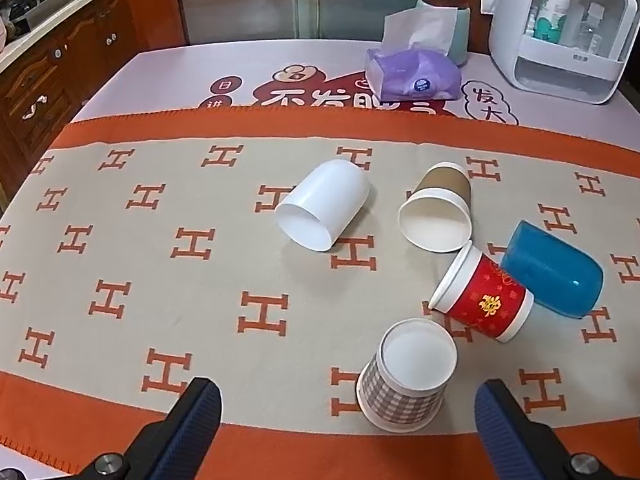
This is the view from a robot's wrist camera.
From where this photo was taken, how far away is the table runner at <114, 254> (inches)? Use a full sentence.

Measured from the camera, the table runner at <114, 254> is 16.2 inches away.

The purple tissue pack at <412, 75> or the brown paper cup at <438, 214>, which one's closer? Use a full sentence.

Of the brown paper cup at <438, 214> and the purple tissue pack at <412, 75>, the shallower in depth is the brown paper cup.

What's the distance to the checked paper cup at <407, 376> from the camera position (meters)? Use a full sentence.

In camera coordinates, the checked paper cup at <407, 376> has a depth of 0.260 meters.

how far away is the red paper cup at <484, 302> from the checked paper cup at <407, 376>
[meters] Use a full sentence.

A straight line from the checked paper cup at <407, 376> to the red paper cup at <484, 302> would be 0.113 meters long.

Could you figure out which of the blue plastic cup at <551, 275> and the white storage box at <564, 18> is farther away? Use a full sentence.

Given the blue plastic cup at <551, 275> and the white storage box at <564, 18>, the farther one from the lens is the white storage box.

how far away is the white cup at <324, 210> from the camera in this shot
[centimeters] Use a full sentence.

The camera sees the white cup at <324, 210> at a depth of 38.4 centimeters.

